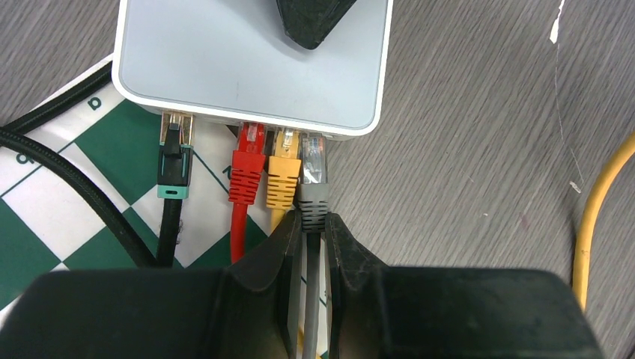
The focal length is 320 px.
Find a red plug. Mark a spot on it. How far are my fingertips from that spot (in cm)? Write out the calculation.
Where the fingertips would meet: pixel (310, 220), depth: about 14.9 cm
Red plug: pixel (248, 158), depth: about 13.2 cm
Ahead = object depth - fingertip depth = 13.2 - 14.9 = -1.7 cm
Right of the fingertips: about -2.5 cm
Down from the fingertips: about -2.7 cm
Distance = sqrt(ahead^2 + right^2 + down^2) = sqrt((-1.7)^2 + (-2.5)^2 + (-2.7)^2) = 4.1 cm
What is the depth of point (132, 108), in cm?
14.3
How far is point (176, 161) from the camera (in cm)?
12.7
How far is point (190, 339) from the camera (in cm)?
3.1
